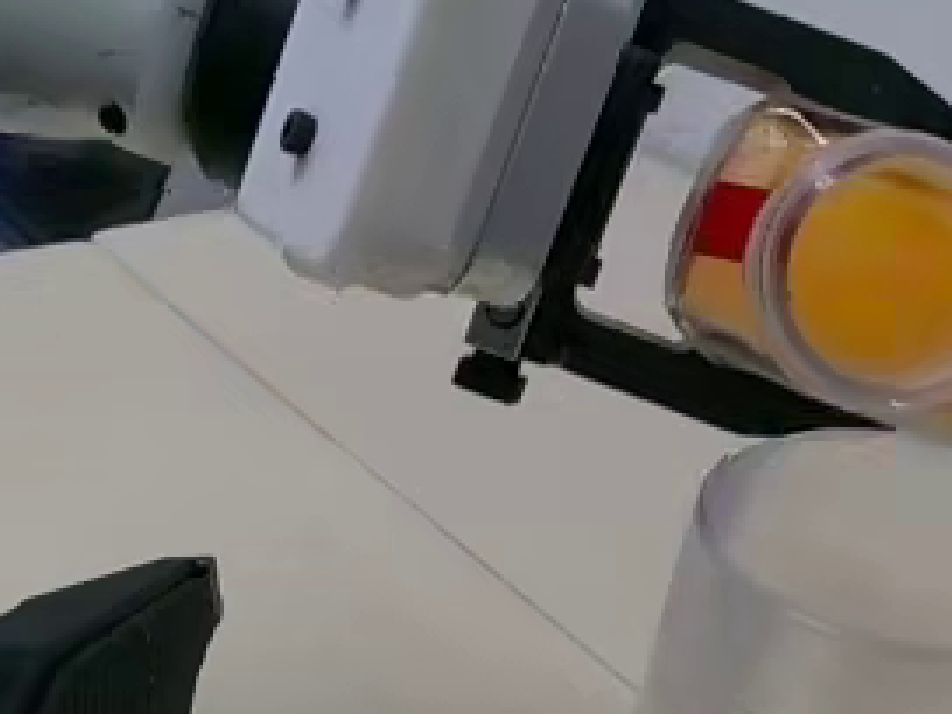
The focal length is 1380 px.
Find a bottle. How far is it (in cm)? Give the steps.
Location: (876, 267)
Endpoints: (815, 393), (915, 136)
Size in pixels = √((915 − 815)² + (393 − 136)²) = 276 px
Real size ≈ 3.7 cm
Distance from the camera = focal length × real size ÷ size in pixels = 1380 × 3.7 ÷ 276 = 18.5 cm
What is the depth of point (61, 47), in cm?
20.9
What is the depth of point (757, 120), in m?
0.202
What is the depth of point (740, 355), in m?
0.208
